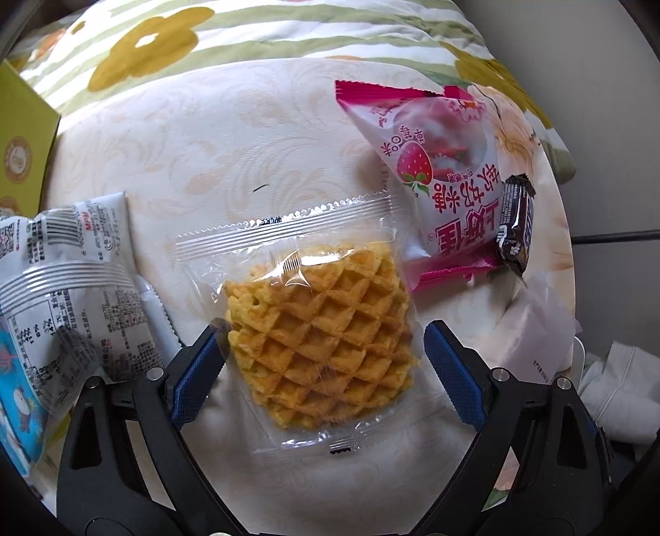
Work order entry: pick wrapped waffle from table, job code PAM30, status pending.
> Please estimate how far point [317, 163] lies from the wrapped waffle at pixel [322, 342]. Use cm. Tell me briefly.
Just about 8.8 cm.
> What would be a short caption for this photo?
Gripper reaching for a wrapped waffle among snacks
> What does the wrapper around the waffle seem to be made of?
It seems to be made of clear plastic film.
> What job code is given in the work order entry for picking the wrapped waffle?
PAM30
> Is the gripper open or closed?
The gripper is open, with its jaws spread apart.
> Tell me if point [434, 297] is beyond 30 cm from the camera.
No
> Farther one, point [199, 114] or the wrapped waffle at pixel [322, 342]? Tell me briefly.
Point [199, 114] is more distant.
